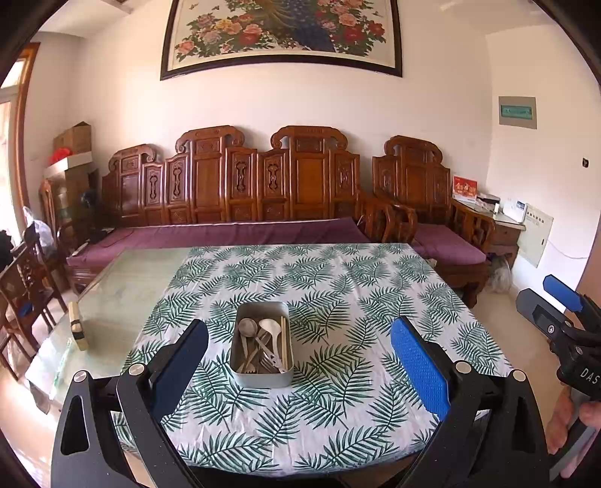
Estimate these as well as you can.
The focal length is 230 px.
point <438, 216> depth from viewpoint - 1.58 metres
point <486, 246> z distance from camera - 1.18 metres
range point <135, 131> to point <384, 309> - 2.04 metres
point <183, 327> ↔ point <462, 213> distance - 1.82 metres
